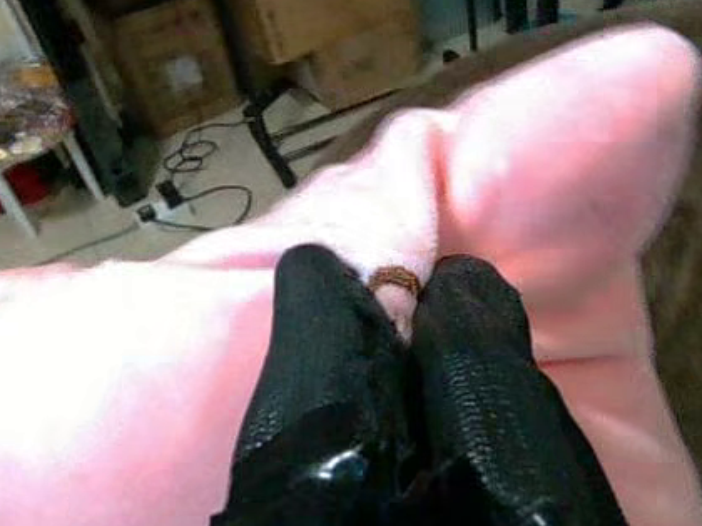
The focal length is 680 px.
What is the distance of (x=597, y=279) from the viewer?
11.9 centimetres

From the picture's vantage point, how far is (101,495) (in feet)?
0.40

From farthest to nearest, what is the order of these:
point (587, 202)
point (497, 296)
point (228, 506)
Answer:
1. point (587, 202)
2. point (497, 296)
3. point (228, 506)

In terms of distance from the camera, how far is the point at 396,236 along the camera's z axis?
10.0cm

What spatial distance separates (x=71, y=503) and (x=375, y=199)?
78 mm

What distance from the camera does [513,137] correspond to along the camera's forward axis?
0.337 ft

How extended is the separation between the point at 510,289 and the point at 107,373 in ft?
0.28

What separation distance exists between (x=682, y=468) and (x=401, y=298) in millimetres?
81

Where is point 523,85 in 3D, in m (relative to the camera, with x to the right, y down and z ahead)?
(0.029, -0.030, 0.112)

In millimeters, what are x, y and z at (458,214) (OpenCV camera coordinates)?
(17, -8, 109)

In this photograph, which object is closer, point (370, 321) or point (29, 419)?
point (370, 321)

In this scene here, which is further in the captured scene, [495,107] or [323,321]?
[495,107]

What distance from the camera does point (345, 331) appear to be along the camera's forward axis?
2.80 inches

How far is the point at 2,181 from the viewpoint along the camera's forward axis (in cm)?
167.4

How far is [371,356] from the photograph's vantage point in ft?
0.23

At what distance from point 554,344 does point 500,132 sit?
0.04 m

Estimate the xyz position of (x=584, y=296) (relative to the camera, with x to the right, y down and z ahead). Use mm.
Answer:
(40, 6, 119)

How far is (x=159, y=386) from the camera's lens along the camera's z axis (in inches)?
4.98

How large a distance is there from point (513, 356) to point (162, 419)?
7.4cm

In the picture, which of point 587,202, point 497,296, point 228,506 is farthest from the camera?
point 587,202

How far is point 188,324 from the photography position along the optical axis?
5.10 inches
